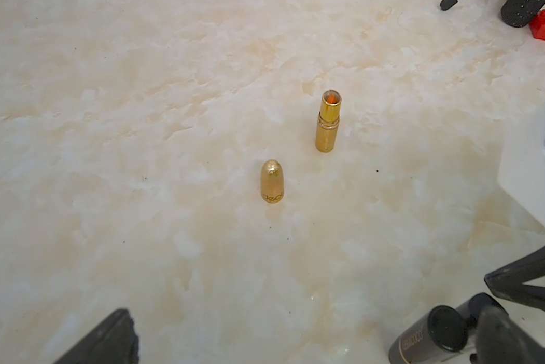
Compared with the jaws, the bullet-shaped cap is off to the left.
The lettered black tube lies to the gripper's right.
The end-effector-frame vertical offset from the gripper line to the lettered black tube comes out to 7.0 centimeters down.
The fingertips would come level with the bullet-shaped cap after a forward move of 16.2 centimeters.
